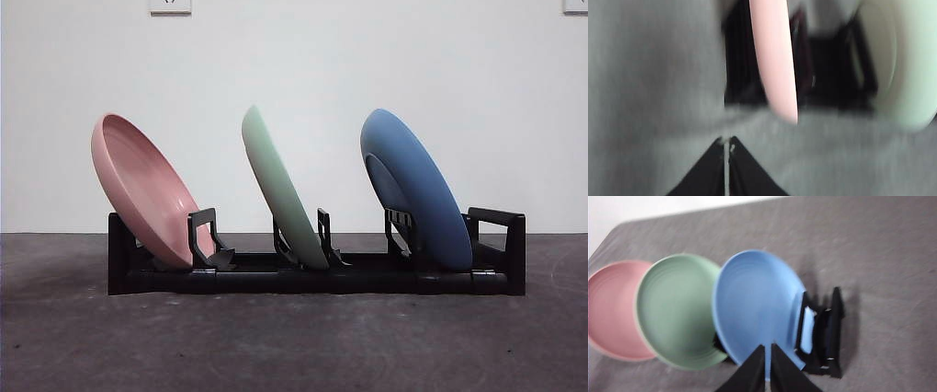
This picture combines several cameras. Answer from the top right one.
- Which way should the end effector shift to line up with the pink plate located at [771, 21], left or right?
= right
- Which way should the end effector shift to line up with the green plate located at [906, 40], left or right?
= right
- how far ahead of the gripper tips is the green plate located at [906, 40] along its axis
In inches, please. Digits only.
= 6.8
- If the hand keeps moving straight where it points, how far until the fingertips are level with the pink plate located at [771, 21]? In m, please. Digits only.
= 0.141
